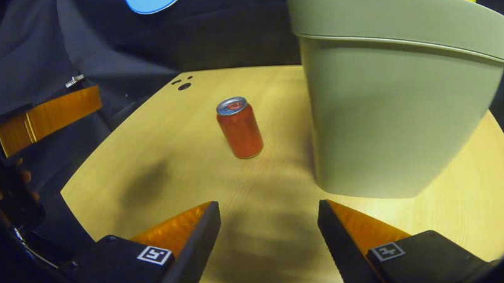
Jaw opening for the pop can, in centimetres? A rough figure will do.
6
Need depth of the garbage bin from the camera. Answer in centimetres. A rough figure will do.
13
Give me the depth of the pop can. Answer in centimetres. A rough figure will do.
32
